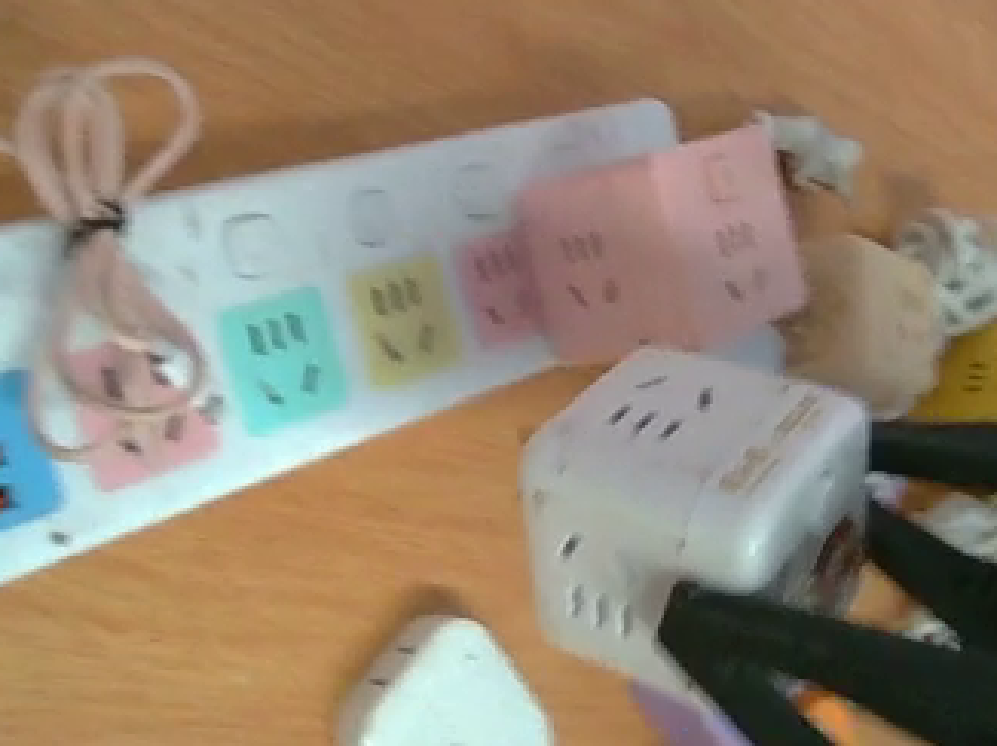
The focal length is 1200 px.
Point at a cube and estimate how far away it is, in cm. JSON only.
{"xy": [692, 487], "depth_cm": 23.4}
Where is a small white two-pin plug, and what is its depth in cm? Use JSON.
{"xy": [441, 741], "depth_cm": 35.3}
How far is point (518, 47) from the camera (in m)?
0.434
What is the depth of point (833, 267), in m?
0.466
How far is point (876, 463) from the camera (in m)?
0.265
